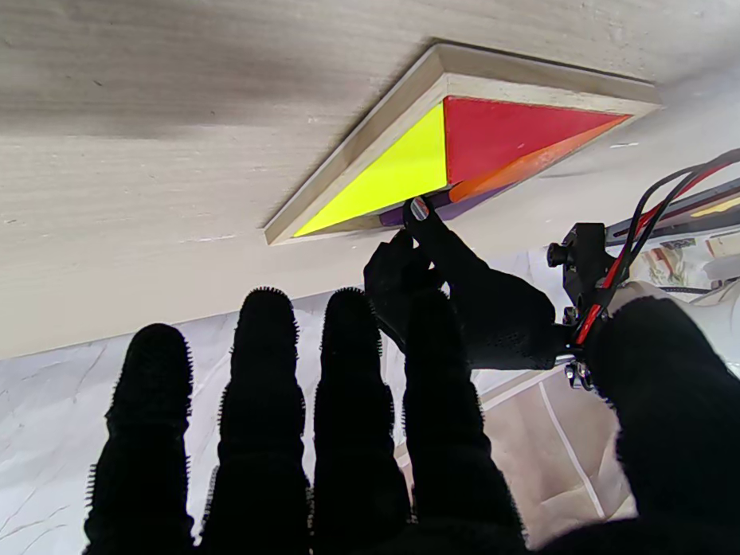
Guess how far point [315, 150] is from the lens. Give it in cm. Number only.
18.3
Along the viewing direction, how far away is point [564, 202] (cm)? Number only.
49.6
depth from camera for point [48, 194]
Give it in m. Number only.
0.151
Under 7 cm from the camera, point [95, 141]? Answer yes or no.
No
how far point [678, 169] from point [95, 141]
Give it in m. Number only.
0.584
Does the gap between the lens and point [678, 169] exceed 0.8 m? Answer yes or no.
No
